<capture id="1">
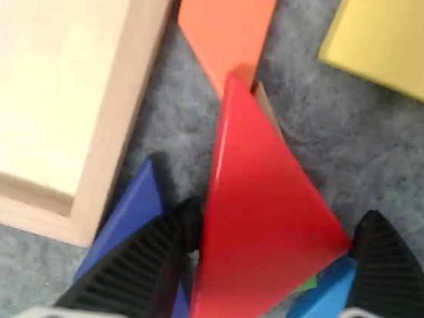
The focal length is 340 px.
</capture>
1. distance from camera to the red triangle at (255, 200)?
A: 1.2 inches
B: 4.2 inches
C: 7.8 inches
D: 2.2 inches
B
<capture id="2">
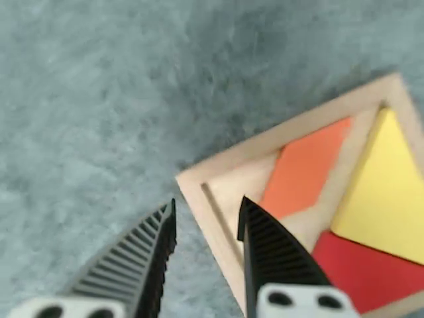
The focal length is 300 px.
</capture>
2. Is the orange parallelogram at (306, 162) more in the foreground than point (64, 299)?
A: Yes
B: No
B
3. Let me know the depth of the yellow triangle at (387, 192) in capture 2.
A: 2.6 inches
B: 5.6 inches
B
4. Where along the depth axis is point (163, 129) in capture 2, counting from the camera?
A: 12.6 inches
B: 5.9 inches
B
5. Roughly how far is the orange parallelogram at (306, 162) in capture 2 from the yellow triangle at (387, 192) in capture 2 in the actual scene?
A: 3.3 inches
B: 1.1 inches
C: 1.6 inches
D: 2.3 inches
C
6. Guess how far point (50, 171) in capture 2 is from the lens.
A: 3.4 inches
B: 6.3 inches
B
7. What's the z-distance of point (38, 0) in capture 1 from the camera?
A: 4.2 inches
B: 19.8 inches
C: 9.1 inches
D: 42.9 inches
A
